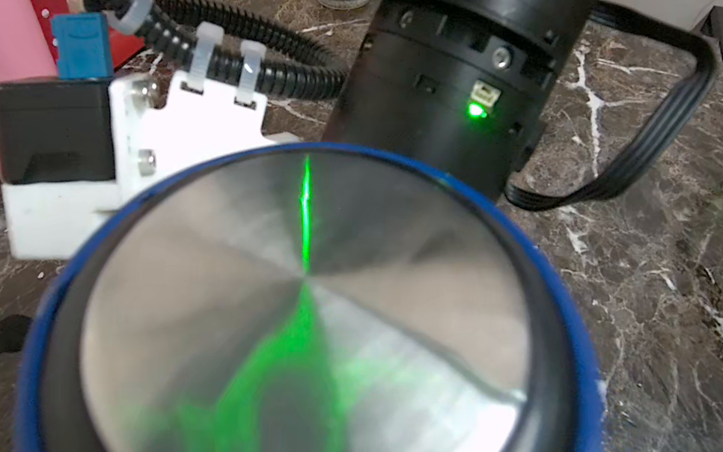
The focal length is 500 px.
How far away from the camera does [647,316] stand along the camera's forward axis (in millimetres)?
335

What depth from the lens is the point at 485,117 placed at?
0.132 metres

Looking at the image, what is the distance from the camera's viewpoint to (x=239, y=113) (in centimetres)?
14.5

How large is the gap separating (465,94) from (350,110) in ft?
0.109

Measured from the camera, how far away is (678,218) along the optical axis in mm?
387

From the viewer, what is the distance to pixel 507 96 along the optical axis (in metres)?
0.132

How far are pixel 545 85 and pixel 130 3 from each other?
114 mm

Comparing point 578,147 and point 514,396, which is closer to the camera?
point 514,396

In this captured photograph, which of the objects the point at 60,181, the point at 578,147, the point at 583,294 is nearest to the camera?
the point at 60,181

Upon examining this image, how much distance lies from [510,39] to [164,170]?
98 millimetres

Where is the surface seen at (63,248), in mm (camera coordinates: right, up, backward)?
(-82, -6, -131)

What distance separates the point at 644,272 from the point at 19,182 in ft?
1.176

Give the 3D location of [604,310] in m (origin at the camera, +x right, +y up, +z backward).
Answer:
(0.145, -0.046, -0.335)

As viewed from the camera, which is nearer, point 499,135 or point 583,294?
point 499,135

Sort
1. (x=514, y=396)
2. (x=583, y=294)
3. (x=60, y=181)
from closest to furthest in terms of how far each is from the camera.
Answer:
1. (x=514, y=396)
2. (x=60, y=181)
3. (x=583, y=294)

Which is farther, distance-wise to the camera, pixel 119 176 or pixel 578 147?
pixel 578 147

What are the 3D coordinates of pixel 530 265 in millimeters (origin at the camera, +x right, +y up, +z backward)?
(24, -5, -79)

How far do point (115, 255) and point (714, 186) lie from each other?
0.452 m

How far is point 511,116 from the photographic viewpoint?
0.441 ft

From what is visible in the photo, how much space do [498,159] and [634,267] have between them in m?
0.263

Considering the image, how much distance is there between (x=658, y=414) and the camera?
298mm

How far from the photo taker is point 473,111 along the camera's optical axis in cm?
13.1

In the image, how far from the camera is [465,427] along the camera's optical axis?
0.063 m
